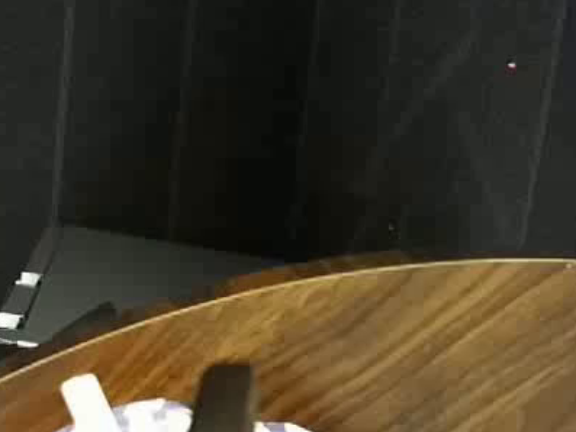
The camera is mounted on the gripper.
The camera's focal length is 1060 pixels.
In camera coordinates, the point at (504,118) has a depth of 127 cm.
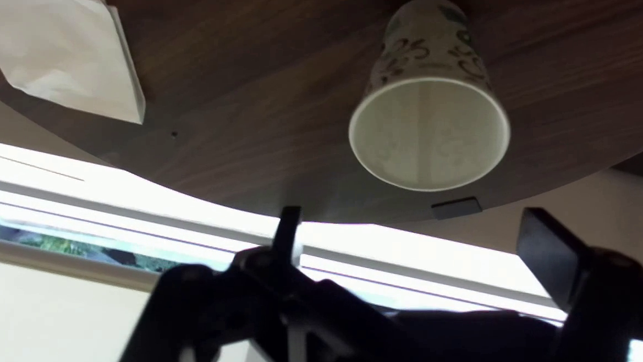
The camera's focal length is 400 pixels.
In camera coordinates, the point at (63,208) has a depth of 97 cm.
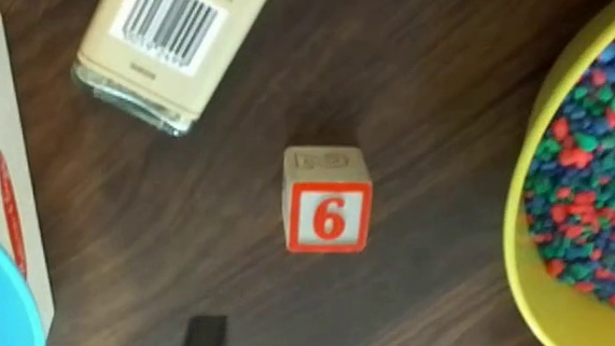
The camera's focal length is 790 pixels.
In camera coordinates, the point at (367,115) has a depth of 31 cm.
